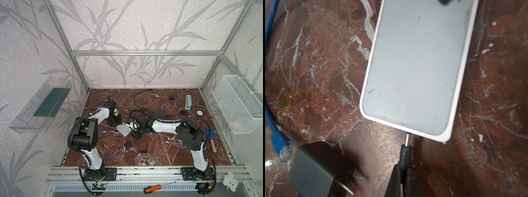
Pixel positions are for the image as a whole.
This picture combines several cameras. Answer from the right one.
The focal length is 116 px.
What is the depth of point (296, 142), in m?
0.145
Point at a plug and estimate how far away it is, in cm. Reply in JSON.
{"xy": [406, 153], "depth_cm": 8.5}
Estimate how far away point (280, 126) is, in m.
0.157
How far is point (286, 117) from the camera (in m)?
0.155
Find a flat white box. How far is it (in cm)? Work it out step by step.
Pixel: (415, 62)
Endpoints: (370, 52), (464, 72)
Span in the image = sqrt((464 - 370)^2 + (72 - 52)^2) = 96 px
True span ≈ 7.0 cm
Distance from the camera = focal length * true span / span in the image = 116 * 7.0 / 96 = 8.5 cm
